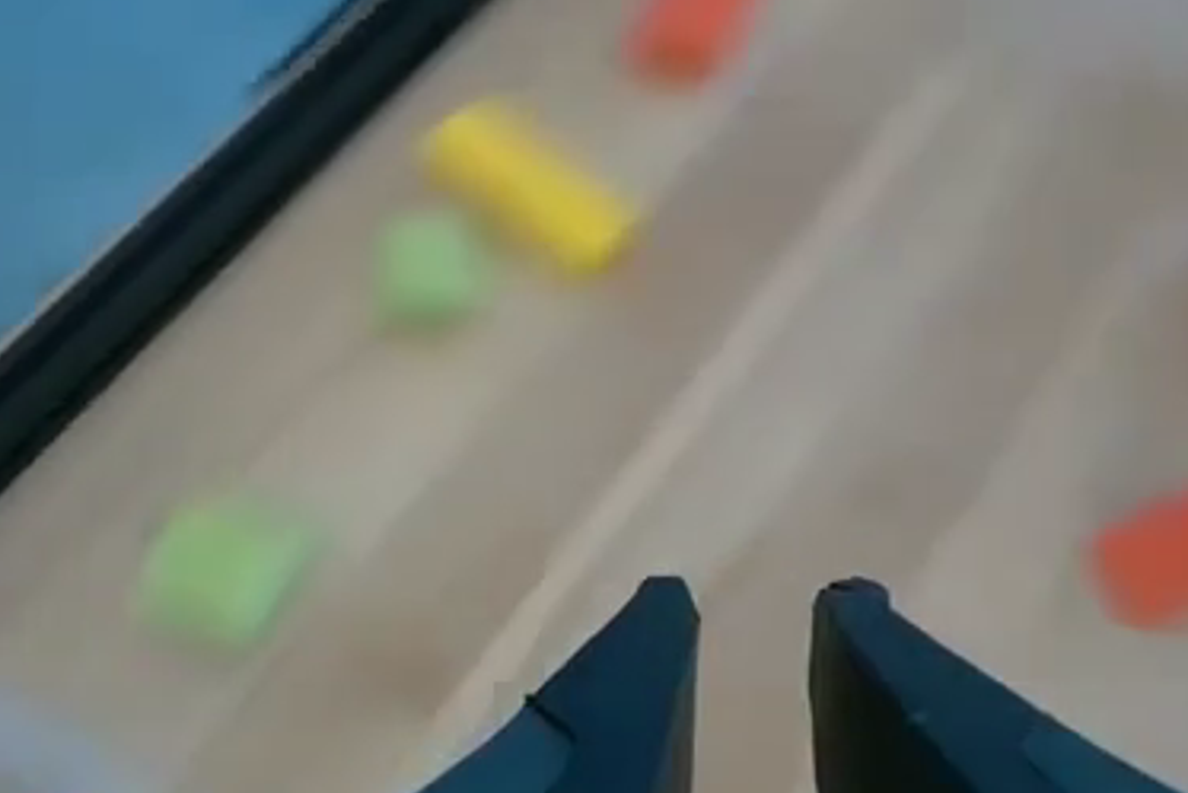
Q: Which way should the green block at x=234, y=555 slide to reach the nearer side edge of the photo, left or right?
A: Left.
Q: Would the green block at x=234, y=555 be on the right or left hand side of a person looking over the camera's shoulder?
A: Left.
